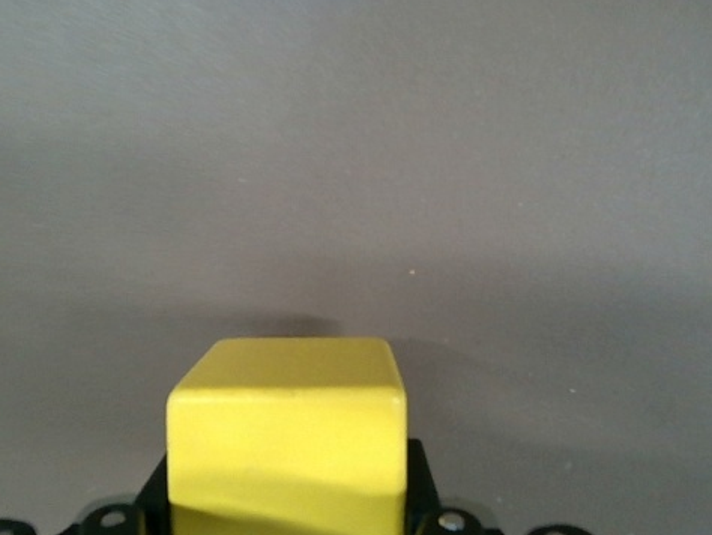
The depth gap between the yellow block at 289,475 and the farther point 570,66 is 5.2 centimeters.
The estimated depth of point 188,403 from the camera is 12.3 centimeters.
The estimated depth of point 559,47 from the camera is 17.5 centimeters.
